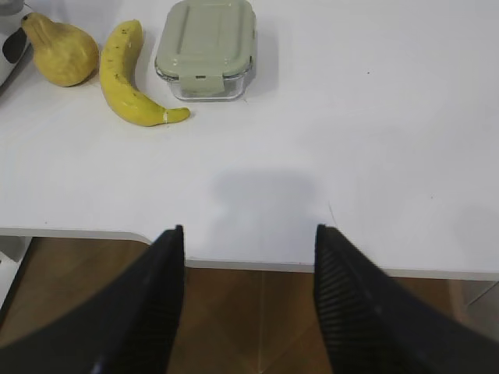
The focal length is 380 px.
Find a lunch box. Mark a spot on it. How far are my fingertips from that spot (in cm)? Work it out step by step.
Where the fingertips would meet: pixel (247, 253), depth ~ 12.1 cm
Lunch box: pixel (207, 48), depth ~ 41.0 cm
Ahead = object depth - fingertip depth = 41.0 - 12.1 = 28.9 cm
Right of the fingertips ~ -4.5 cm
Down from the fingertips ~ -15.8 cm
Total distance = sqrt(ahead**2 + right**2 + down**2) = sqrt(28.9**2 + (-4.5)**2 + (-15.8)**2) = 33.2 cm
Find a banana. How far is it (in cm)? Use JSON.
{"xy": [129, 77], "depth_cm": 45.0}
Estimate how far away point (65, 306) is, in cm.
116.4
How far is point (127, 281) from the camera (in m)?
0.086
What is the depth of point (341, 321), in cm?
9.4
